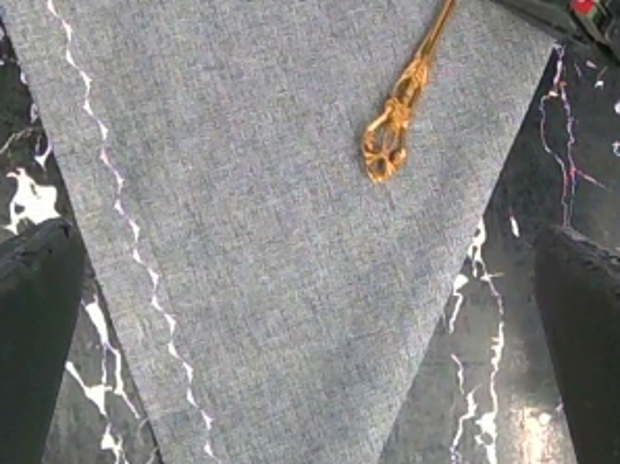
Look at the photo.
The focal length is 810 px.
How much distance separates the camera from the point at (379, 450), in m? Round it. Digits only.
0.38
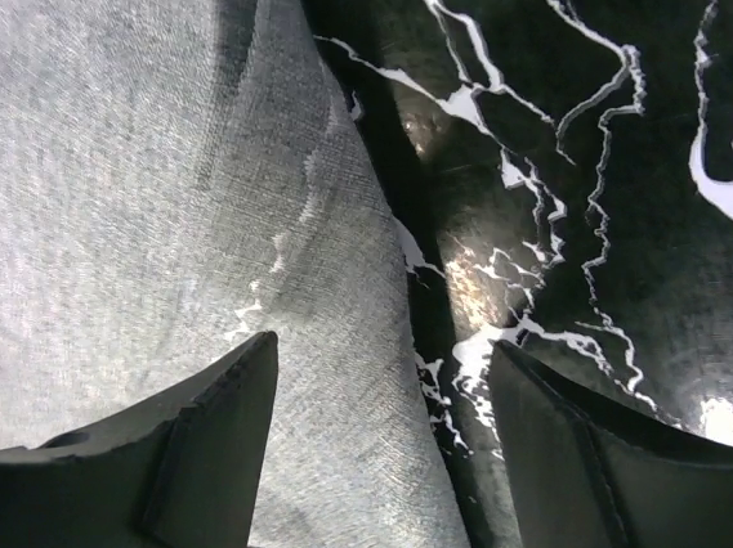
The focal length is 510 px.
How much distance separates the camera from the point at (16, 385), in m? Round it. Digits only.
0.31
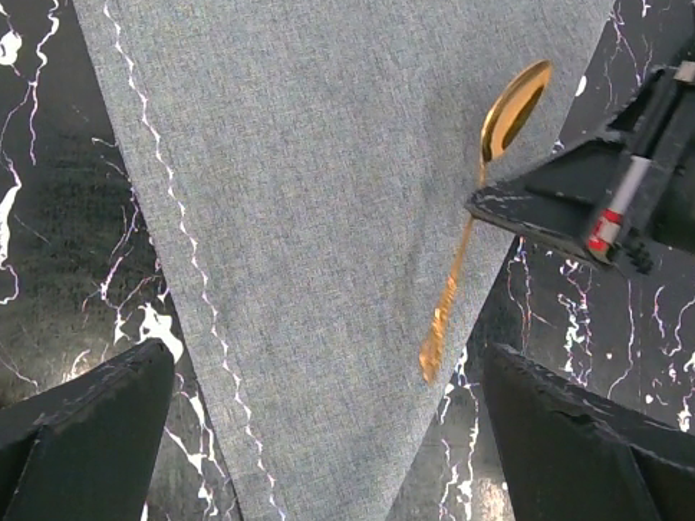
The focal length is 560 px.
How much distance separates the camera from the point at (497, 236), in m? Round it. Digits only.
0.40
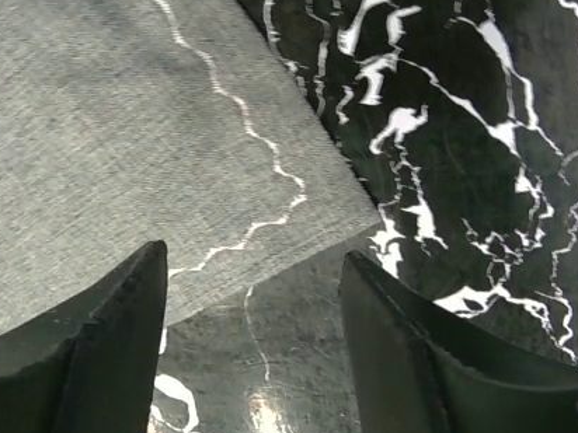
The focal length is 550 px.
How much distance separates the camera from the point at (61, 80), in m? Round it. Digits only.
0.21
